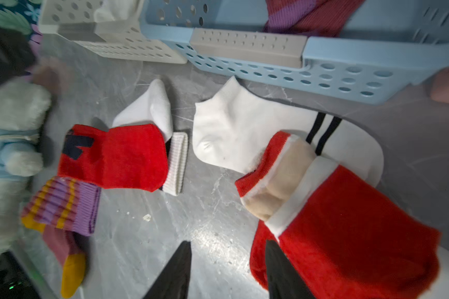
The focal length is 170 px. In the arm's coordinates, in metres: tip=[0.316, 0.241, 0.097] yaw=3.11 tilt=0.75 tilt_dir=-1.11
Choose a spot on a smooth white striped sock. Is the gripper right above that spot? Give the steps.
Smooth white striped sock: at (236, 134)
Where the gripper would land: (256, 224)
Gap right in the image ~ -0.022 m
Gap up in the image ~ 0.084 m
Image right, in the arm's axes = (cos(yaw), sin(yaw)) = (cos(3.11), sin(3.11)) = (-1.000, 0.032)
Image up, in the arm's axes = (-sin(yaw), cos(yaw)) = (-0.032, -1.000)
Move = gap right * image right + gap up * image up = -0.022 * (-1.000, 0.032) + 0.084 * (-0.032, -1.000) = (0.019, -0.085) m
Target = tip + move = (0.316, 0.241) + (0.019, -0.085) = (0.335, 0.156) m
Length of the move = sqrt(0.019**2 + (-0.085)**2) = 0.087 m
Lined up (within 0.02 m)? 0.087 >= 0.02, so no
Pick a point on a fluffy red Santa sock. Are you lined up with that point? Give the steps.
Fluffy red Santa sock: at (343, 242)
Where the gripper would land: (256, 224)
Gap right in the image ~ 0.063 m
Gap up in the image ~ -0.002 m
Image right, in the arm's axes = (cos(yaw), sin(yaw)) = (cos(3.11), sin(3.11)) = (-1.000, 0.032)
Image up, in the arm's axes = (-sin(yaw), cos(yaw)) = (-0.032, -1.000)
Move = gap right * image right + gap up * image up = 0.063 * (-1.000, 0.032) + (-0.002) * (-0.032, -1.000) = (-0.063, 0.004) m
Target = tip + move = (0.316, 0.241) + (-0.063, 0.004) = (0.253, 0.245) m
Length of the move = sqrt((-0.063)**2 + 0.004**2) = 0.063 m
Lined up (within 0.02 m)? 0.063 >= 0.02, so no
